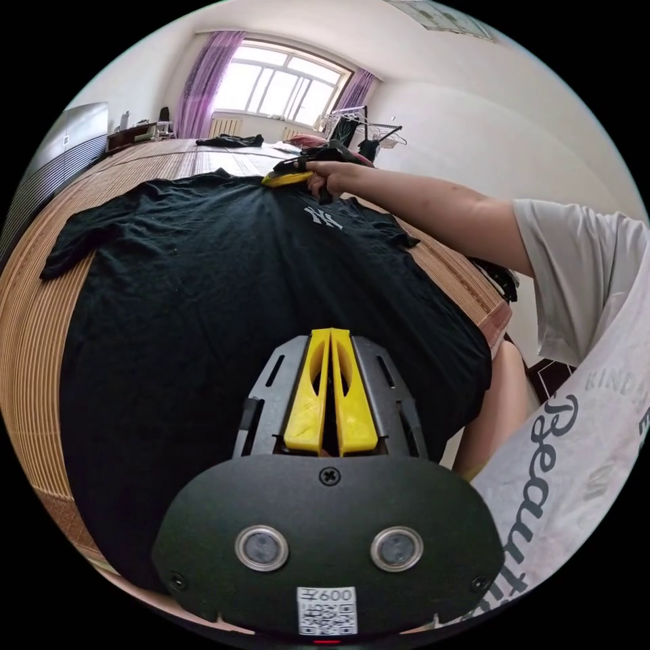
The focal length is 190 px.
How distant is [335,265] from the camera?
12.17 inches

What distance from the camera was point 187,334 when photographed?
0.157m

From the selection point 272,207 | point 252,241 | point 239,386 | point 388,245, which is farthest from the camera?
point 388,245

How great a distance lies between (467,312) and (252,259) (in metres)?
0.561

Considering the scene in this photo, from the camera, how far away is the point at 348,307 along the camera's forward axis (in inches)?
10.39

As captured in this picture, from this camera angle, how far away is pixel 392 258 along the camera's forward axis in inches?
17.59

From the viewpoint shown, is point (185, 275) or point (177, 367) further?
point (185, 275)

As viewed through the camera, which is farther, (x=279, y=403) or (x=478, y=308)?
(x=478, y=308)

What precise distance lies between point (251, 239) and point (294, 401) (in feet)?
0.931

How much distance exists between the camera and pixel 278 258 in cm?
26.4

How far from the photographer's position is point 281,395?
7.8cm

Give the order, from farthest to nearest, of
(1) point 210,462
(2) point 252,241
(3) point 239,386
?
(2) point 252,241 → (3) point 239,386 → (1) point 210,462

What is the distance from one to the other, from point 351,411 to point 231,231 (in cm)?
32.3

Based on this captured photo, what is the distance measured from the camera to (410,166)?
2514 millimetres

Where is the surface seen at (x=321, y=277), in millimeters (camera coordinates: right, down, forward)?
(-13, -80, 275)

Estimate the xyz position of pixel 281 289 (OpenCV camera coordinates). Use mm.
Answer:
(-62, -54, 234)

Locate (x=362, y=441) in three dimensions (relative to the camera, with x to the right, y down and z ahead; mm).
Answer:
(12, 40, 63)

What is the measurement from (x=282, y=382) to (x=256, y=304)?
0.487 feet

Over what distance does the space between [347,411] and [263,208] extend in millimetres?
432

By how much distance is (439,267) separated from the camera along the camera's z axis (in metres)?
0.585

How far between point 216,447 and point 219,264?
0.213 metres

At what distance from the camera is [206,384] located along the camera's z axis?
0.466 feet
